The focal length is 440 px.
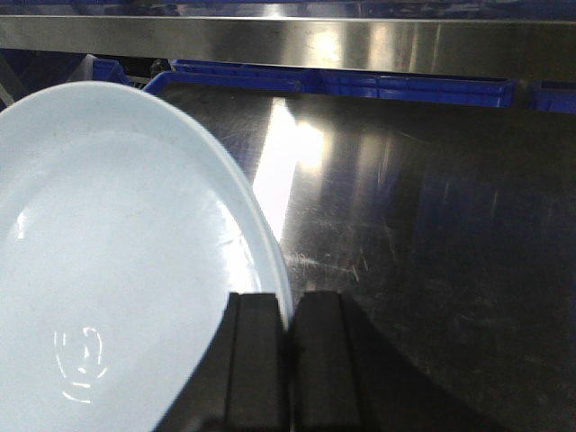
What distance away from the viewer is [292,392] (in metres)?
0.083

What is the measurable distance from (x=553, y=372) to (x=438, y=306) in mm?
81

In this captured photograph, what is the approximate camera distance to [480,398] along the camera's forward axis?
28.5 cm

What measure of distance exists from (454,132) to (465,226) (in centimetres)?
12.2

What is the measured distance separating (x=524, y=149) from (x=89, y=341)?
1.322 feet

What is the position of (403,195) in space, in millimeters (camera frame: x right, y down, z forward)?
(108, -5, 416)

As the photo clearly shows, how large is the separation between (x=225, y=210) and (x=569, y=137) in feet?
1.295

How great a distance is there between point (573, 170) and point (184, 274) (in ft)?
1.231

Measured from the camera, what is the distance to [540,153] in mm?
415

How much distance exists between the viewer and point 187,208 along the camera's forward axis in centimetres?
16.0

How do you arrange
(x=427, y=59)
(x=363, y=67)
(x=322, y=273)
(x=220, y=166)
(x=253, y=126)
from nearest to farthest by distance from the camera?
(x=220, y=166), (x=322, y=273), (x=427, y=59), (x=363, y=67), (x=253, y=126)

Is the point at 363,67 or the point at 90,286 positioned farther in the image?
the point at 363,67

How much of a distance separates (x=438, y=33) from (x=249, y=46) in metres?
0.218

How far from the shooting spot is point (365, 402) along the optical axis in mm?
72

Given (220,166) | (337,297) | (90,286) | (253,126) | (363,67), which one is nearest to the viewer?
(337,297)

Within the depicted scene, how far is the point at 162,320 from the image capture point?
15.7 centimetres

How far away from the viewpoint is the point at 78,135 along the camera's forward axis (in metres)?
0.182

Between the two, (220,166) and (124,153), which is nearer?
(220,166)

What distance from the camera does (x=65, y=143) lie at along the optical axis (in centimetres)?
18.5

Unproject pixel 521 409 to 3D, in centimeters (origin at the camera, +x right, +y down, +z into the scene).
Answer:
(14.4, 12.8, 27.6)

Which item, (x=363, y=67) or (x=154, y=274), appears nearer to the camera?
(x=154, y=274)

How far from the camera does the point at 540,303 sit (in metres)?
0.320

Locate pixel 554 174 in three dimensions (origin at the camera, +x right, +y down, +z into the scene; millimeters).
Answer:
(236, -24, 396)
